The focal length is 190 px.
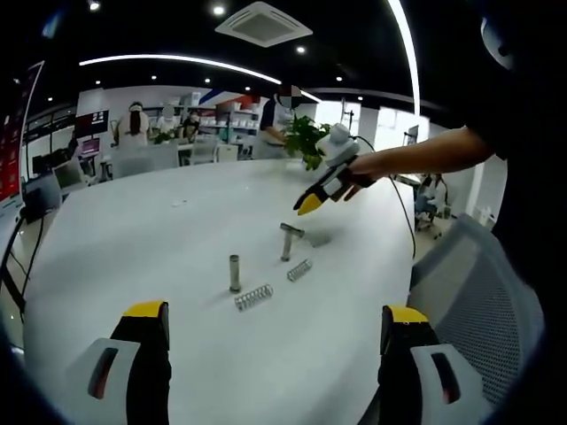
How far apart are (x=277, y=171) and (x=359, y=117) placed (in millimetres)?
5146

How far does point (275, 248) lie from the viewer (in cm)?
34.7

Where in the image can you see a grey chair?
[478, 293]

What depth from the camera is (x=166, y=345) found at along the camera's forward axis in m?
0.063

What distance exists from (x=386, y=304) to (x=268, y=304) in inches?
6.93

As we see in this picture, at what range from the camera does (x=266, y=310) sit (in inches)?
8.45

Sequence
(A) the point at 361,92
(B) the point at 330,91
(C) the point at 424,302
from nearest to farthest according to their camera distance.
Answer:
(C) the point at 424,302 → (A) the point at 361,92 → (B) the point at 330,91

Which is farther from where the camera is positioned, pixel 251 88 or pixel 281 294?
pixel 251 88

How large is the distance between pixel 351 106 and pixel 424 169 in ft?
19.174

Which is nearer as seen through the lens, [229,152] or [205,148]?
[205,148]

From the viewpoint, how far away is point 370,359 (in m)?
0.148

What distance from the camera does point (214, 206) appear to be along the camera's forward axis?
1.626ft

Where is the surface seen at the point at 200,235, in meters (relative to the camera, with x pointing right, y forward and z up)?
(-0.161, 0.355, -0.033)

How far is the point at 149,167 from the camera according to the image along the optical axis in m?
0.888

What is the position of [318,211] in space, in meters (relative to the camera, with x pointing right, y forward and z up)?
(0.114, 0.549, 0.025)

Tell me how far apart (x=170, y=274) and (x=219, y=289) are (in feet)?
0.275

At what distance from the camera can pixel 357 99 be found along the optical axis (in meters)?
4.473

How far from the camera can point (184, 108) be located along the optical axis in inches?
155.88
